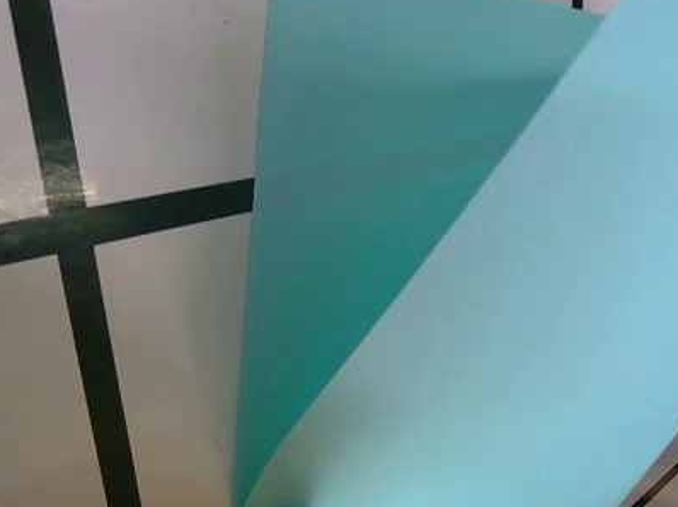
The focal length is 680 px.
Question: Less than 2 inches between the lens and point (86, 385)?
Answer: No.

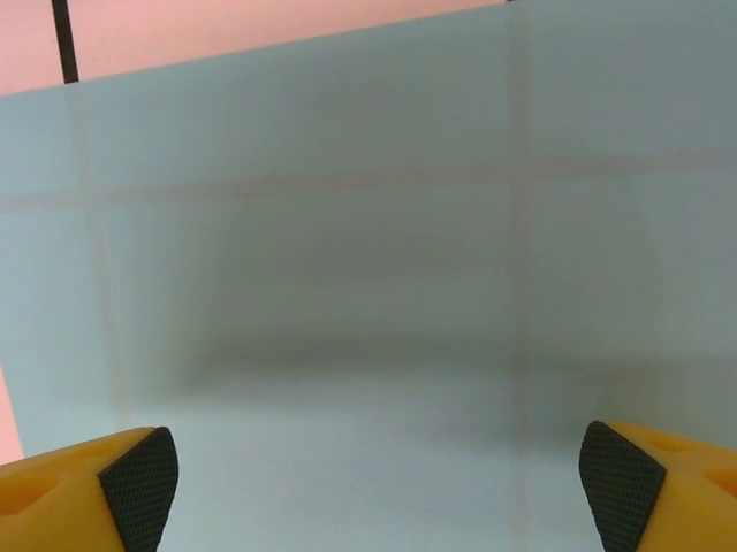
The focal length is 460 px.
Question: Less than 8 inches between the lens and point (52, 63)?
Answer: Yes.

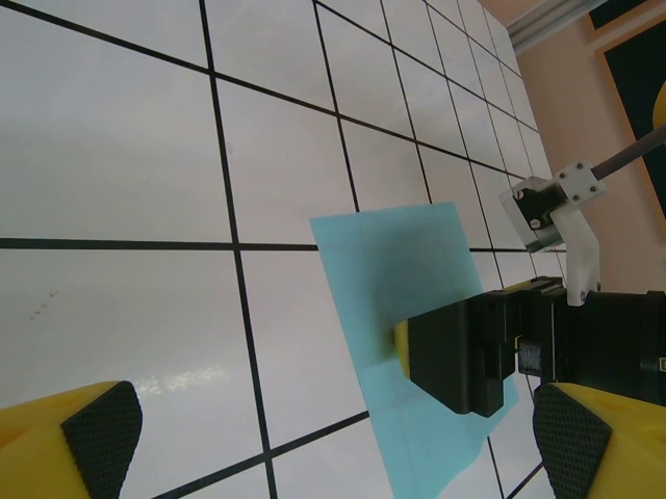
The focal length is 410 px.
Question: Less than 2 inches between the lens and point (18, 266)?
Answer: No.

